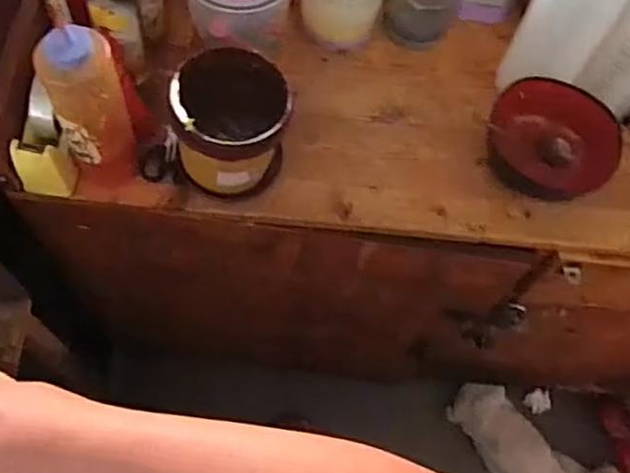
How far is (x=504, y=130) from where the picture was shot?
81.3 cm

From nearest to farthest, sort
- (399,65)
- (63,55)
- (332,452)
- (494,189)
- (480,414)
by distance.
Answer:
1. (332,452)
2. (63,55)
3. (494,189)
4. (399,65)
5. (480,414)

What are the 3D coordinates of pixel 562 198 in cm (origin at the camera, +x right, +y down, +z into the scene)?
(29.9, -4.7, 78.2)

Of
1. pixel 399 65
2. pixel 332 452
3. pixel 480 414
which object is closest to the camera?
pixel 332 452

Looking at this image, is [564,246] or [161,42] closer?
[564,246]

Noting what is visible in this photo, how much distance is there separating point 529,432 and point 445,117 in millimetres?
890

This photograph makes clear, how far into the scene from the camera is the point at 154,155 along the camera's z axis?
2.512 ft

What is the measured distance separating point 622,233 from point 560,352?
2.484 ft

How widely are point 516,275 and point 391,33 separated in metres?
0.37

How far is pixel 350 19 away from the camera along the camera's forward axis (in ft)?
2.58

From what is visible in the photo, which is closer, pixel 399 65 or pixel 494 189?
pixel 494 189

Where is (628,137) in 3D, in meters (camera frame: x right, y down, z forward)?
(0.399, -0.126, 0.822)

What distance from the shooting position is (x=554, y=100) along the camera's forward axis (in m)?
0.78

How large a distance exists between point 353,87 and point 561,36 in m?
0.26

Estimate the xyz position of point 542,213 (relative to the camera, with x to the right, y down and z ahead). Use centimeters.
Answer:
(27.5, -2.8, 78.4)

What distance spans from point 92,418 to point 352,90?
604 millimetres

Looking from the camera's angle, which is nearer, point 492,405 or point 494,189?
point 494,189

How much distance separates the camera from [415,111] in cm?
83.2

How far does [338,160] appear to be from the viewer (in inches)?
31.09

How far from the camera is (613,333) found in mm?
1113

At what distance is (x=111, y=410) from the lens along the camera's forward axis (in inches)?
13.50

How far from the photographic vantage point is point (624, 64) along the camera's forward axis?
0.78 metres

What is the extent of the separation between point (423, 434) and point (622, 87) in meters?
0.91
